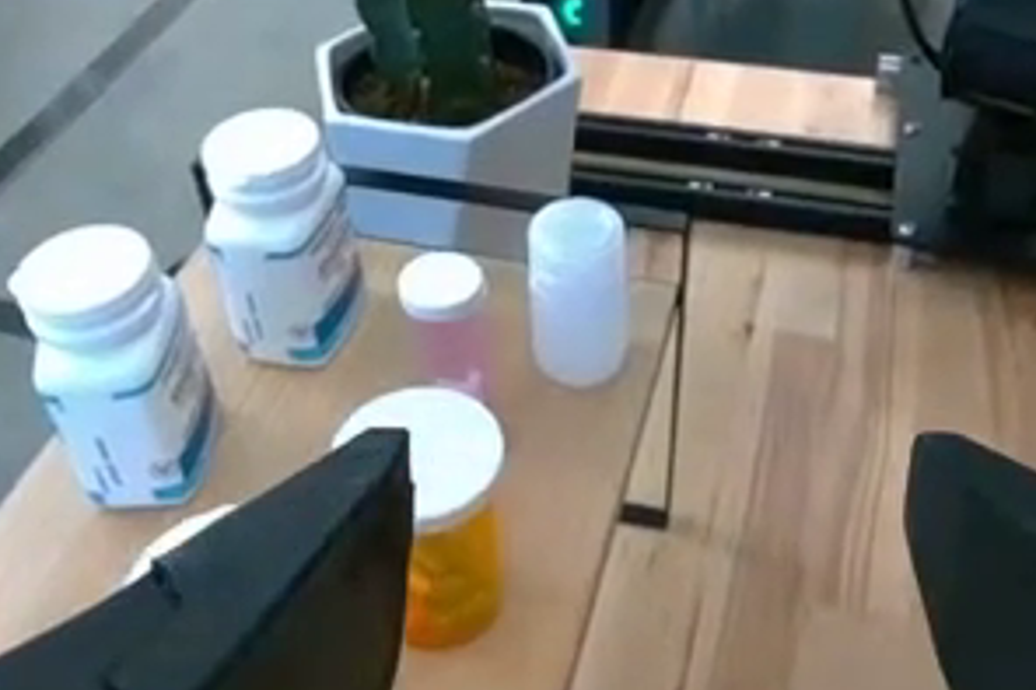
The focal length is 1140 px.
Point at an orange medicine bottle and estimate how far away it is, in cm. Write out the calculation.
Position in the image: (453, 597)
Opposite edges: (401, 393), (487, 626)
Apparent size = √((487 - 401)² + (626 - 393)²) = 248 px
True size ≈ 7.2 cm
Distance from the camera = focal length · true size / apparent size = 1140 · 7.2 / 248 = 33.1 cm
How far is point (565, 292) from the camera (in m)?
0.383
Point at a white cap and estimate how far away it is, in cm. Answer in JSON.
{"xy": [446, 418], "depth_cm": 31.1}
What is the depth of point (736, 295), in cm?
66.2
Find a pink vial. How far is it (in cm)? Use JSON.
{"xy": [439, 285], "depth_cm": 36.1}
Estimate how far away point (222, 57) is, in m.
2.559
